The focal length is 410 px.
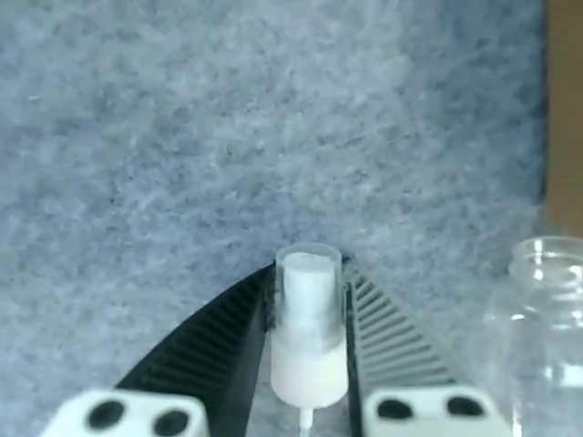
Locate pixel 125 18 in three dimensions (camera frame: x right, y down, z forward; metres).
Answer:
(-0.038, -0.046, 0.095)

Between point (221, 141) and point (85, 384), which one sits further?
point (85, 384)

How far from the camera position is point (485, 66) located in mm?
96

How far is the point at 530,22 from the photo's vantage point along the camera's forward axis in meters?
0.092

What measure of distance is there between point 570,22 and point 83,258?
132 millimetres

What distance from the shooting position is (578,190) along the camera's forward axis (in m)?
0.091

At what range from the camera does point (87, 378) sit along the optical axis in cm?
13.4

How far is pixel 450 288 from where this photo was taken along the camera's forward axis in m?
0.117

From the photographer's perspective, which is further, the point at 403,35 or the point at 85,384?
the point at 85,384

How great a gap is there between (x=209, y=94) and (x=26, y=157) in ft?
0.170

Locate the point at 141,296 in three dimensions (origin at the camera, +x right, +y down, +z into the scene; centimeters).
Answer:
(-4.4, 2.4, 12.2)

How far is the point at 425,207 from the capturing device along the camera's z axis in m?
0.108

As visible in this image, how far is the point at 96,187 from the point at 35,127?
20 mm

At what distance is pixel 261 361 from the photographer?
128 millimetres

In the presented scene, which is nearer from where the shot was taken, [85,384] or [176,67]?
[176,67]

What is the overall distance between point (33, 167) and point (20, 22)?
0.035 meters

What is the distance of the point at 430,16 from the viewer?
0.303 ft

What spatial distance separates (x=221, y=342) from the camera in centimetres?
9.6

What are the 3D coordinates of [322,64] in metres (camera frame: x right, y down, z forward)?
(0.008, -0.036, 0.097)

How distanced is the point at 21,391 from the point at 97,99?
0.104 meters

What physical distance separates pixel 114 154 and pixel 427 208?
83mm
